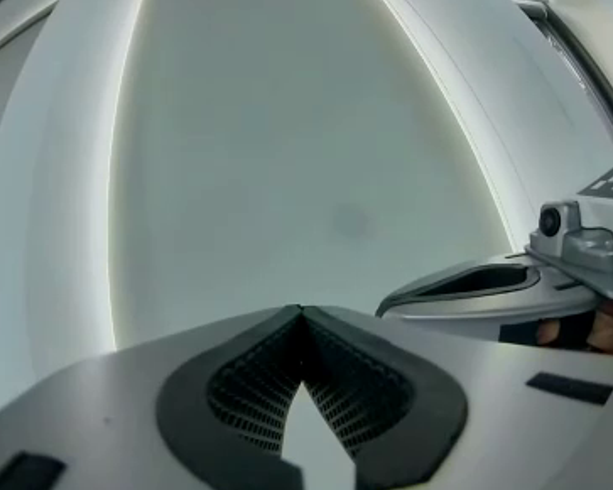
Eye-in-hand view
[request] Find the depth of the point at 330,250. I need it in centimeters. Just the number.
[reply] 41.6
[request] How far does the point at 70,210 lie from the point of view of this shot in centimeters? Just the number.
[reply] 35.0
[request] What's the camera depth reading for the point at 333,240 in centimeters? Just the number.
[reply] 41.7
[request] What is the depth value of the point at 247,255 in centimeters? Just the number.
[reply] 41.9
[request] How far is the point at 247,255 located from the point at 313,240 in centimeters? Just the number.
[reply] 11.1
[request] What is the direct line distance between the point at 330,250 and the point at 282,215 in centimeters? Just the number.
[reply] 9.8
